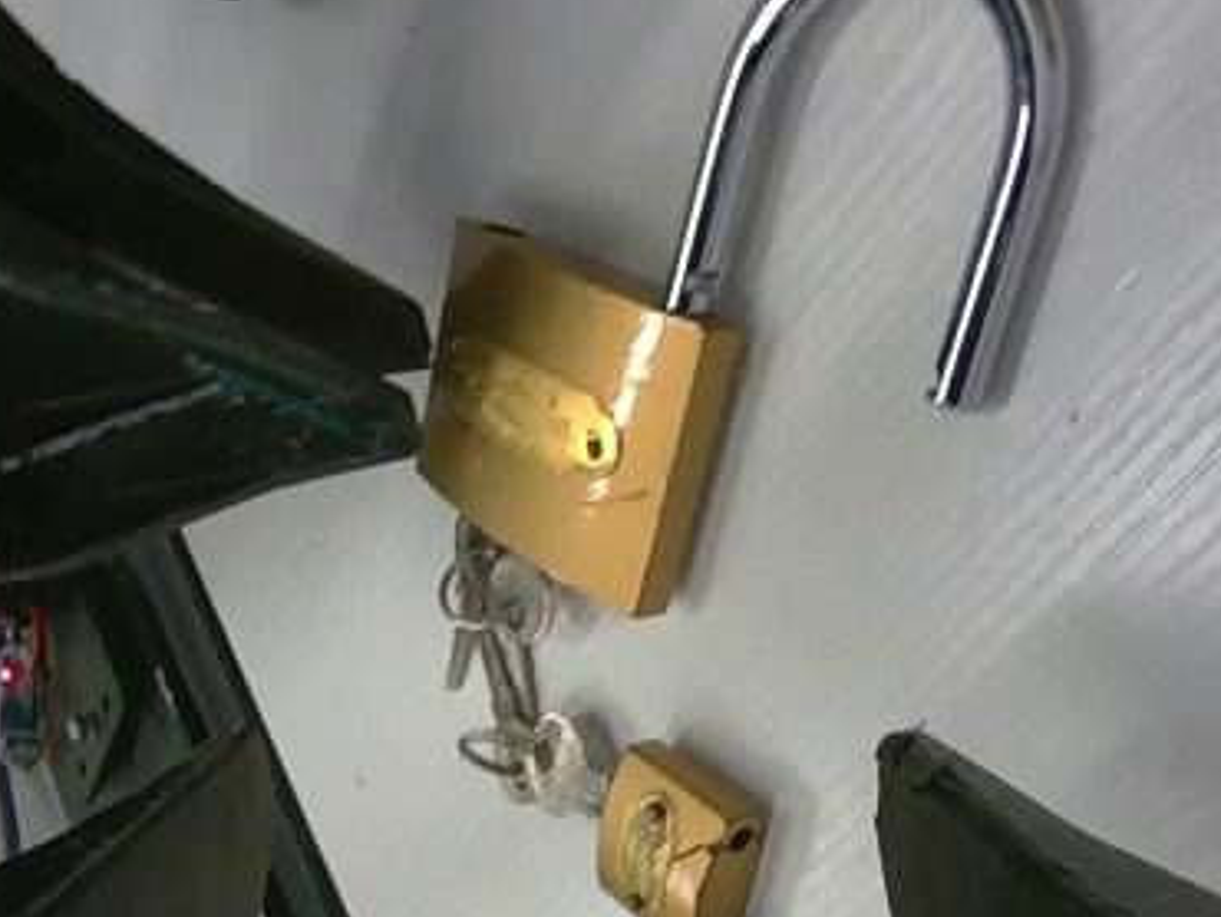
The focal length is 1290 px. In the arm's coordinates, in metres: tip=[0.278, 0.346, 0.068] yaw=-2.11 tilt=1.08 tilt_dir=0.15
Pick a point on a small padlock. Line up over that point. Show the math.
Small padlock: pixel (678, 846)
Spot straight below the gripper: (889, 688)
Offset right in the image ~ -0.034 m
Offset up in the image ~ -0.029 m
Image right, in the arm's axes = (cos(yaw), sin(yaw)) = (cos(-2.11), sin(-2.11)) = (-0.513, -0.858)
Image up, in the arm's axes = (-sin(yaw), cos(yaw)) = (0.858, -0.513)
Move = offset right * image right + offset up * image up = -0.034 * (-0.513, -0.858) + (-0.029) * (0.858, -0.513) = (-0.007, 0.044) m
New position = tip + move = (0.278, 0.346) + (-0.007, 0.044) = (0.271, 0.390) m
Length of the move = sqrt((-0.007)**2 + 0.044**2) = 0.045 m
Lined up before moving (within 0.02 m)? 0.045 >= 0.02, so no
